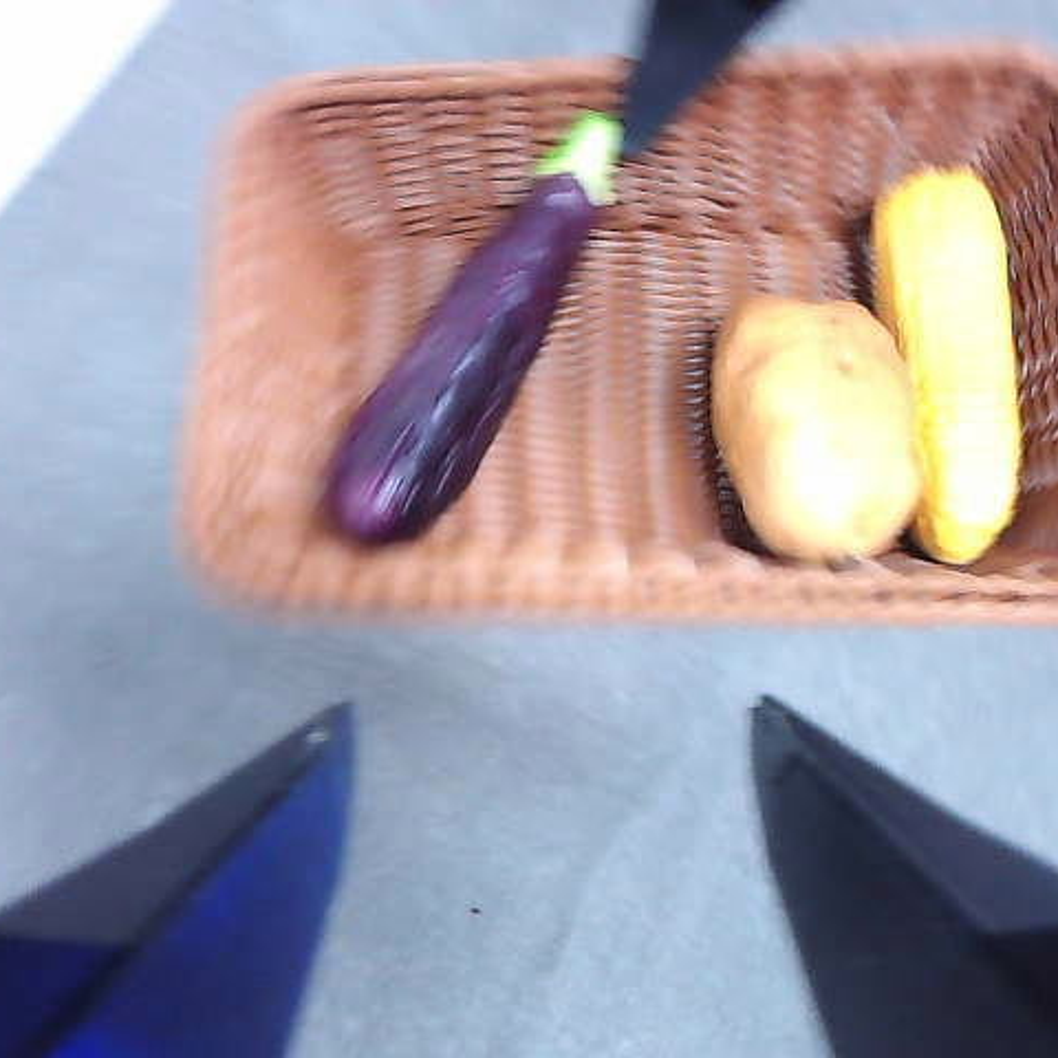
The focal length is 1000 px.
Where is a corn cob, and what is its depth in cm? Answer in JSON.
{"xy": [948, 355], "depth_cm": 34.3}
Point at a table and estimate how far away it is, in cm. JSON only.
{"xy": [31, 664], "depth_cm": 53.7}
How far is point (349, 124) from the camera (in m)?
0.39
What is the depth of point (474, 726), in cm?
47.0
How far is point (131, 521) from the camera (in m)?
0.56
